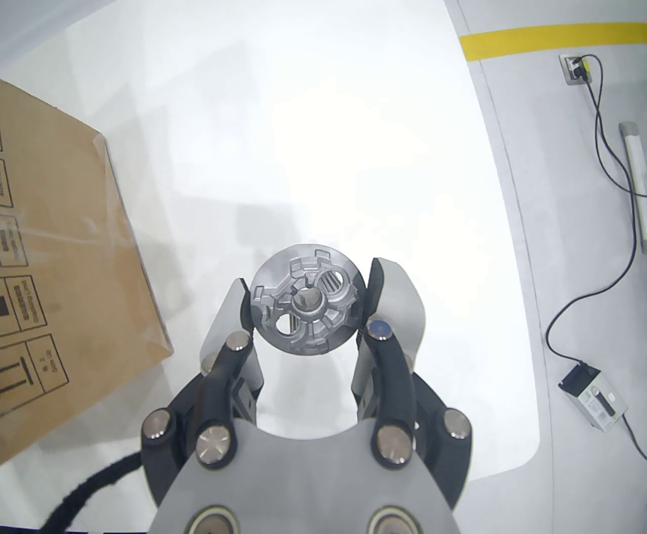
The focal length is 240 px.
Operator: Give me the depth of the surface at (393, 243). I need it in cm. A rough figure will do. Answer in a sentence.
Robot: In this image, the depth of the surface at (393, 243) is roughly 23 cm.
Operator: How far is the surface at (513, 485) from where the picture was taken, in cm? A rough figure will do. Answer in a sentence.
Robot: Looking through the camera, the surface at (513, 485) is about 86 cm away.
Operator: Quick one: depth of the surface at (437, 23), in cm? A rough figure will do. Answer in a sentence.
Robot: As far as I can tell, the surface at (437, 23) is 20 cm from the camera.
Operator: the depth at the surface at (301, 432), in cm? A rough figure will do. Answer in a sentence.
Robot: From where the picture was taken, the surface at (301, 432) is about 25 cm away.
Operator: Let me check the distance from the surface at (111, 157) to the surface at (437, 23). I need it in cm. A rough figure will do. Answer in a sentence.
Robot: In the real scene, the surface at (111, 157) and the surface at (437, 23) are separated by 34 cm, point to point.
Operator: If you stretched a string from the surface at (301, 432) straight to the surface at (183, 86), how long would it be, in cm? A rough figure will do. Answer in a sentence.
Robot: In the real scene, the surface at (301, 432) and the surface at (183, 86) are separated by 36 cm, point to point.
Operator: The surface at (393, 243) from the surface at (155, 347), distance, in cm? A rough figure will do. Answer in a sentence.
Robot: The segment joining the surface at (393, 243) and the surface at (155, 347) has a length of 24 cm.
